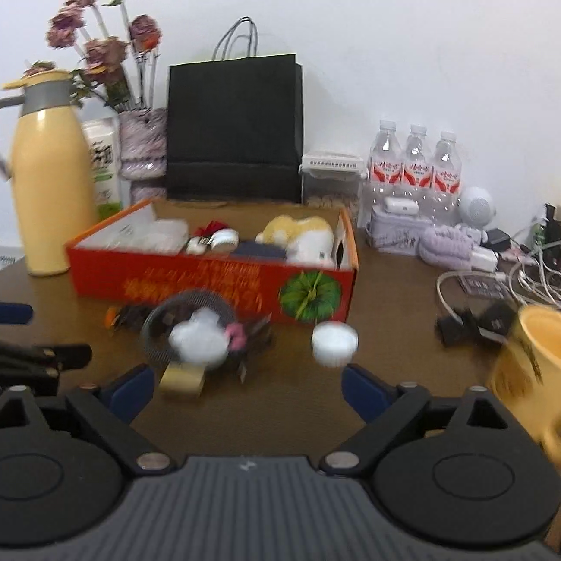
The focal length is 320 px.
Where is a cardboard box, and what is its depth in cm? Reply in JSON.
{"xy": [259, 287], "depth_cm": 30.3}
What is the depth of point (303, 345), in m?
0.29
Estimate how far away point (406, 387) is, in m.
0.09
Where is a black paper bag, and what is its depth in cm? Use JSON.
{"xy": [234, 121], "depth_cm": 50.7}
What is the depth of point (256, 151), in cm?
52.2
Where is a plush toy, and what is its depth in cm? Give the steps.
Pixel: (283, 230)
Endpoints: (256, 239), (324, 220)
Size in pixels = sqrt((324 - 256)**2 + (239 - 220)**2) = 71 px
Physical size ~ 10.3 cm
Depth = focal length * physical size / size in pixels = 320 * 10.3 / 71 = 46.4 cm
